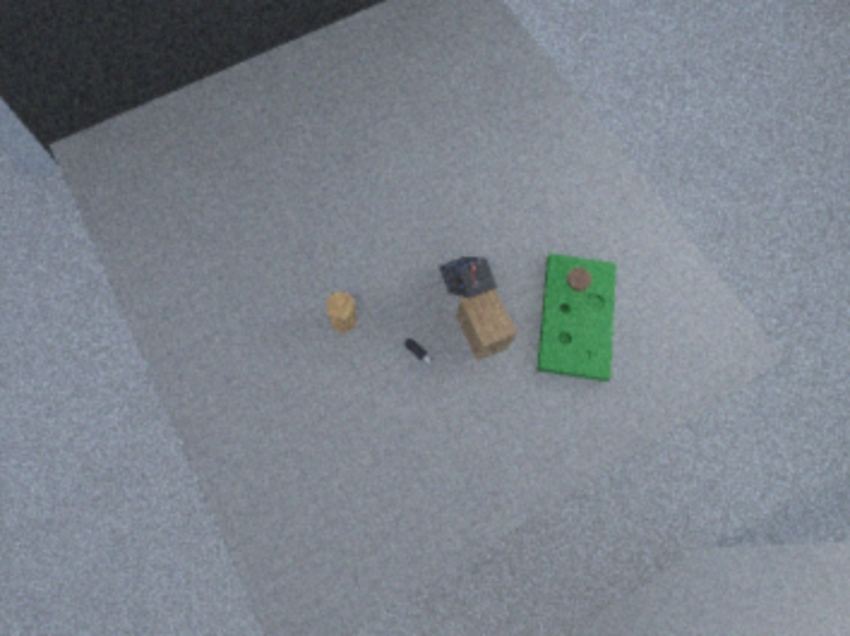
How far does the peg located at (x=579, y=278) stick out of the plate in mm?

11mm

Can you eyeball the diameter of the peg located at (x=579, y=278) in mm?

36mm

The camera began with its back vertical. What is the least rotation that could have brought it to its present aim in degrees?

72°

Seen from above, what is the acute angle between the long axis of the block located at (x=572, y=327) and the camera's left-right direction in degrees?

82°

